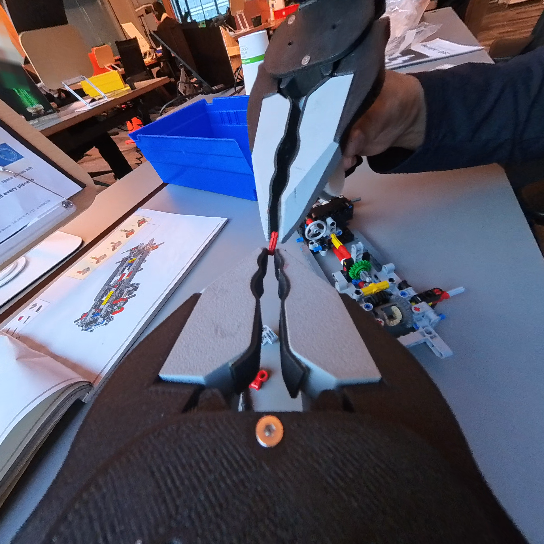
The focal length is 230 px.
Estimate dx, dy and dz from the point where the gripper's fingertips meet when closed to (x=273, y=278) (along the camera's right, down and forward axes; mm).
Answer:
(2, 23, 112)

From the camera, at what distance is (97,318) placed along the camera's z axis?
267 millimetres

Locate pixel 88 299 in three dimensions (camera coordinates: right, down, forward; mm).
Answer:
(-232, 35, 289)

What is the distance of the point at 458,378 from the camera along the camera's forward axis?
16.8cm

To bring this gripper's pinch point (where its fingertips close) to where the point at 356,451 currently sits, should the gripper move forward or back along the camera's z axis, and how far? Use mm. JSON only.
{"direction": "back", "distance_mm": 105}

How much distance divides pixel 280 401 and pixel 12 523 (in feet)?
0.662

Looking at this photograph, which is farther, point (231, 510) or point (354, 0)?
point (354, 0)

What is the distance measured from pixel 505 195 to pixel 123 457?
1.374 ft

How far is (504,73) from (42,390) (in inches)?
19.57

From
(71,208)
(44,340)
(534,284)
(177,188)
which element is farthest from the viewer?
(177,188)

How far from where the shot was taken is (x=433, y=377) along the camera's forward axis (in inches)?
6.74

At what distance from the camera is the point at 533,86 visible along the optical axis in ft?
0.696

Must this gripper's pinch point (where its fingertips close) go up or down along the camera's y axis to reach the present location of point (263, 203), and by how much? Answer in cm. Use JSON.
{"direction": "up", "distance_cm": 3.0}

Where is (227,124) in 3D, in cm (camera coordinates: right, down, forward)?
(-10.3, -34.5, 53.4)

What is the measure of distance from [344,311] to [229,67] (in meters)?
0.962

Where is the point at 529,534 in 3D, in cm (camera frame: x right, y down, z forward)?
(13.3, 13.5, 11.8)

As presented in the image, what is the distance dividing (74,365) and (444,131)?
0.438 meters

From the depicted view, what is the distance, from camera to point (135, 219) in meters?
0.404

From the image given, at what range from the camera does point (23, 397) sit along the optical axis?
0.181m

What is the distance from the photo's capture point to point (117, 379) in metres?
0.064

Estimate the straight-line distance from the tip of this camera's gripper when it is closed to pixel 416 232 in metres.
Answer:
0.211

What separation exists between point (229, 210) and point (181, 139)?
12.9 centimetres

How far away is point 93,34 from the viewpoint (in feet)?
16.051

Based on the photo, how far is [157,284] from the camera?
0.288m

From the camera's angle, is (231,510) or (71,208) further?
(71,208)

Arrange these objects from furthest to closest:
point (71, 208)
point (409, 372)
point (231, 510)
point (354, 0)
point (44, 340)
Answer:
point (71, 208)
point (44, 340)
point (354, 0)
point (409, 372)
point (231, 510)

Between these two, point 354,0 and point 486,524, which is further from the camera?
point 354,0
